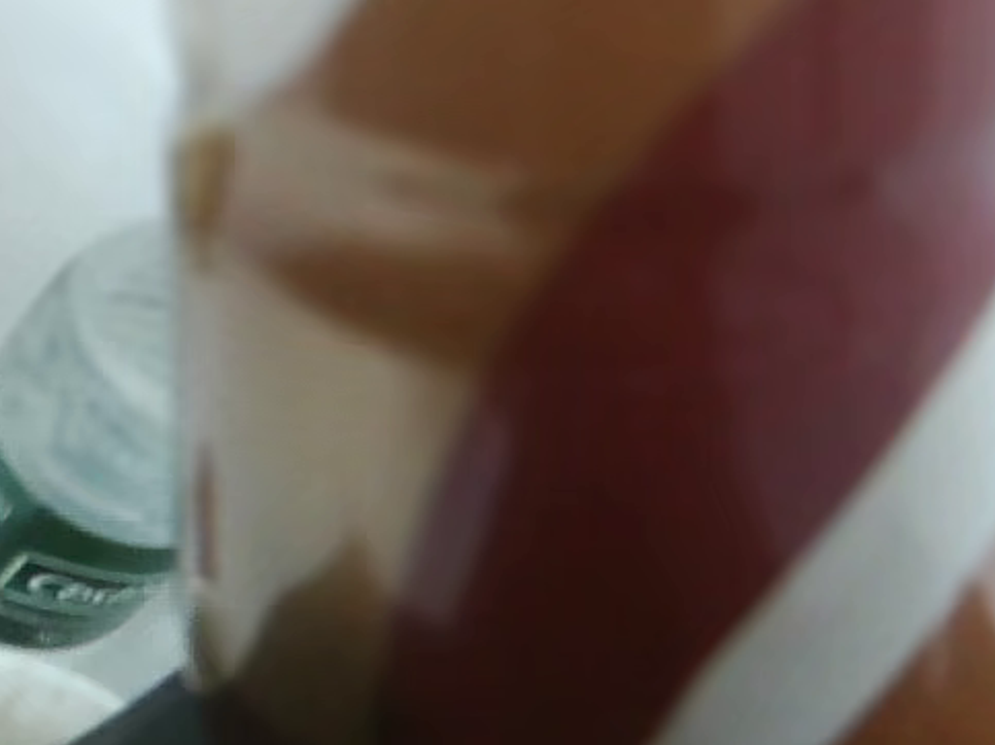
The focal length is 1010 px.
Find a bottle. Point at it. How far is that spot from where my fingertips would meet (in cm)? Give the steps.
Where the fingertips would meet: pixel (625, 614), depth ≈ 12.1 cm
Bottle: pixel (75, 439), depth ≈ 19.6 cm
Forward = object depth - fingertip depth = 19.6 - 12.1 = 7.5 cm
Right of the fingertips ≈ -10.6 cm
Down from the fingertips ≈ -1.8 cm
Distance = √(forward² + right² + down²) = √(7.5² + (-10.6)² + (-1.8)²) = 13.1 cm
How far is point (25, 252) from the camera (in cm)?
30.5
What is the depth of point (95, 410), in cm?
19.5
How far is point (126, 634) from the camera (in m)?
0.252
